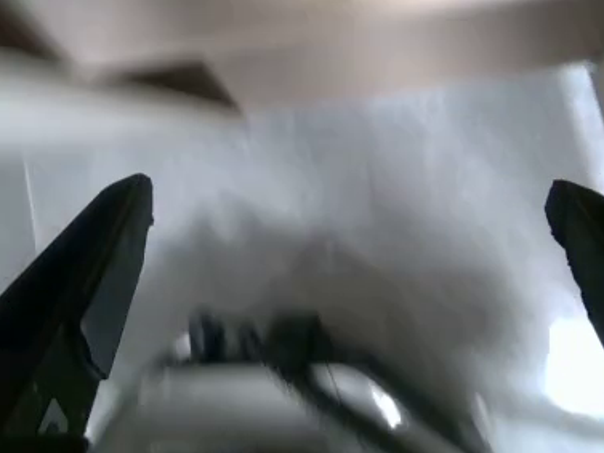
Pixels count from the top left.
[request] Which sits in front relative to the camera, the point at (170, 429) or the point at (135, 159)?
[reply] It's the point at (170, 429).
[request] What distance separates the point at (505, 448) from the camera in inches?
[reply] Maybe 29.2 in.
[request] Roughly how far is the point at (141, 45) from the point at (465, 282) in the actual scene in inches?
[reply] Just about 21.2 in.
[request] Is it the case that the point at (465, 282) is closer to the camera than the point at (141, 45)?
[reply] No.
[request] What is the distance between the camera and the point at (513, 391) in inches?
[reply] 28.7 in, roughly.
[request] How far is it from the point at (513, 391) over to the point at (276, 120) in inches?
[reply] Somewhere around 20.1 in.
[request] how far away is the point at (276, 120) from the camera in this shot
(in inches)
[reply] Looks like 30.3 in.
[request] How far would I have to move to get from the point at (505, 448) to the point at (170, 429) in a straight line in inches?
[reply] The distance is about 18.5 in.
